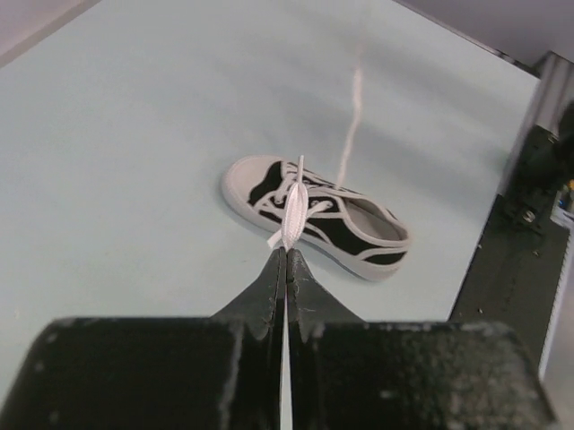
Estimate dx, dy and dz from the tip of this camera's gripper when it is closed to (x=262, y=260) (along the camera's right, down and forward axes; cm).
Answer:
(-3.3, 3.5, 28.7)

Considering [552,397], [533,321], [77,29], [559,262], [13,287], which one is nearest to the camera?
[13,287]

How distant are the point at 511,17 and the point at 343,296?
0.64 metres

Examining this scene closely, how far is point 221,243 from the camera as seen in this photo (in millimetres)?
437

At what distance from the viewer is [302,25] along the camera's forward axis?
614 mm

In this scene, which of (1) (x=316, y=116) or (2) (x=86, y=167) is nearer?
(2) (x=86, y=167)

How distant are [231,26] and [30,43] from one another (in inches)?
11.97

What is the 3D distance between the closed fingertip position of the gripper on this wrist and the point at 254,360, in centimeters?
10.3

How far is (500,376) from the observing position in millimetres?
31

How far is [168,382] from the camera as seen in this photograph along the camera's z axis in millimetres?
31

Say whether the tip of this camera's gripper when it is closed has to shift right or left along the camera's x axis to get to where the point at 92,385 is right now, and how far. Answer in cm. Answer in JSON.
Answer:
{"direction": "left", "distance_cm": 1.6}

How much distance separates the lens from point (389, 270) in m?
0.41

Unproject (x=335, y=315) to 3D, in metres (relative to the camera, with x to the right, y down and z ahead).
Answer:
(0.011, 0.023, 0.082)

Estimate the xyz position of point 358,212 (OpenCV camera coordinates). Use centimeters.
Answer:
(8.2, -0.6, 42.2)

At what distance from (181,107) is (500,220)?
493 millimetres

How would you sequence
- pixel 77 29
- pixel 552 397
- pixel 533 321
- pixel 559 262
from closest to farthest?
1. pixel 552 397
2. pixel 533 321
3. pixel 559 262
4. pixel 77 29

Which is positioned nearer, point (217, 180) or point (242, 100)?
point (217, 180)

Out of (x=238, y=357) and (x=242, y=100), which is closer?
(x=238, y=357)

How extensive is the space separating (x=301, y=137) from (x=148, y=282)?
11.36 inches

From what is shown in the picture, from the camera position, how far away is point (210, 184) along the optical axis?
467 millimetres

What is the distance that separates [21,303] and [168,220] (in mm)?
177

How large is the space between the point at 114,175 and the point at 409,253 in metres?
0.40

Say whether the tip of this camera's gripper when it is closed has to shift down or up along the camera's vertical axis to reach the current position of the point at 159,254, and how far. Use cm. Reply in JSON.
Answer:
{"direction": "down", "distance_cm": 2.7}

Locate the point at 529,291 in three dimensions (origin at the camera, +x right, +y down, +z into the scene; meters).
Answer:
(0.321, 0.099, 0.465)

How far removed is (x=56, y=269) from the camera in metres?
0.40

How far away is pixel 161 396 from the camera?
0.100ft

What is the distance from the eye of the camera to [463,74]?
622 millimetres
